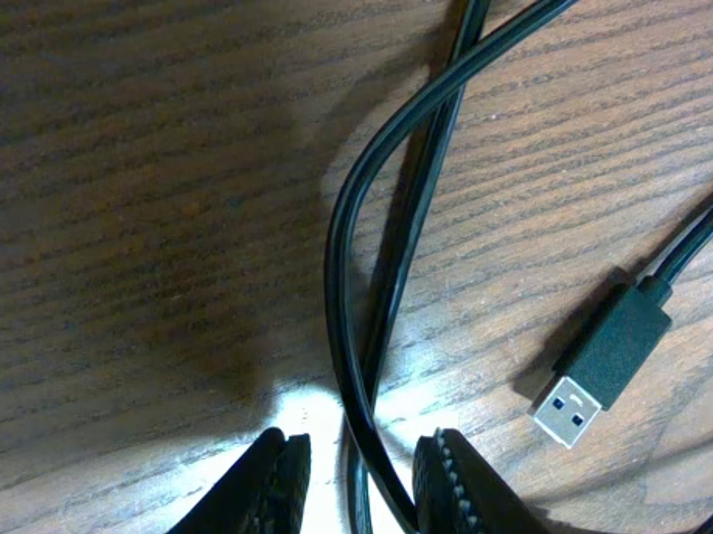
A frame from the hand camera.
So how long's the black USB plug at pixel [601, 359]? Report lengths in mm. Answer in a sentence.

Along its longest axis, the black USB plug at pixel [601, 359] measures 47 mm.

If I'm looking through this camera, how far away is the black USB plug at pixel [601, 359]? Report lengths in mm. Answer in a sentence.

Along the camera's viewing axis, the black USB plug at pixel [601, 359] is 122 mm out.

